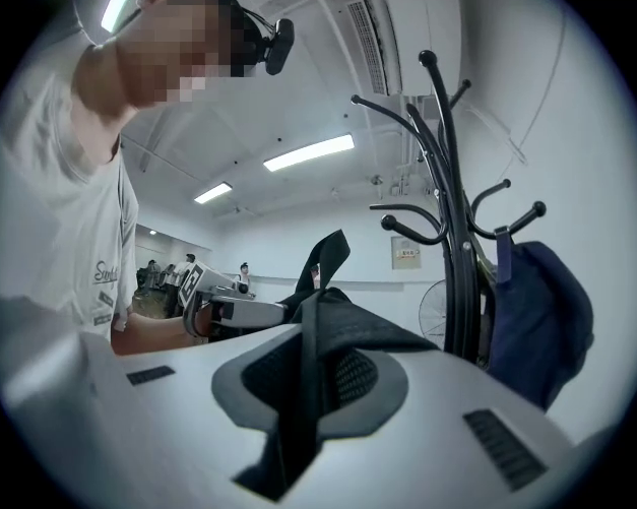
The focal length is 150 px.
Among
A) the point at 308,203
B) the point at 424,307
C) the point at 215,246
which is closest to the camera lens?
the point at 424,307

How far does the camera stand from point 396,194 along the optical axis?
2541 millimetres

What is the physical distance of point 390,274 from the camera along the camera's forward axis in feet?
7.639

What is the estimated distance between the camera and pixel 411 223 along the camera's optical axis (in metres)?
2.340

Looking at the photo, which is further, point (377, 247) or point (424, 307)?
point (377, 247)

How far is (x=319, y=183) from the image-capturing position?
2.684 metres

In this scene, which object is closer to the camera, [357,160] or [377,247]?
[357,160]

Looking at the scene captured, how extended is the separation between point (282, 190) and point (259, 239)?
1.311 m

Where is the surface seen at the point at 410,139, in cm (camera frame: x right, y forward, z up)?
(119.2, 151.1, 146.7)

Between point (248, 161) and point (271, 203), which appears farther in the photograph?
point (271, 203)

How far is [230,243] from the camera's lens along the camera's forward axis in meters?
3.977

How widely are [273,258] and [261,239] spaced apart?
64.2cm

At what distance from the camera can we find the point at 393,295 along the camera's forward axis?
226.6cm

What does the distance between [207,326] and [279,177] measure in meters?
3.008

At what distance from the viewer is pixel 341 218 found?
2841mm

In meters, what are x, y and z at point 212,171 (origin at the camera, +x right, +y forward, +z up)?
(-2.209, 2.585, 1.732)

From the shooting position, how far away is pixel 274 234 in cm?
340.3

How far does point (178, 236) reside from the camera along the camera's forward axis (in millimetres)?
3220

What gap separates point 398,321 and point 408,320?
0.522 feet

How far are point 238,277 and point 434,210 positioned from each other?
446.1cm

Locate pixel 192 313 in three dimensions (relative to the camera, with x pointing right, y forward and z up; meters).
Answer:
(-0.156, 0.153, -0.074)

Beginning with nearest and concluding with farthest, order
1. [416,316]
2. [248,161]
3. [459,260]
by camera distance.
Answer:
[459,260], [416,316], [248,161]

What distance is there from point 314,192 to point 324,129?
1255mm
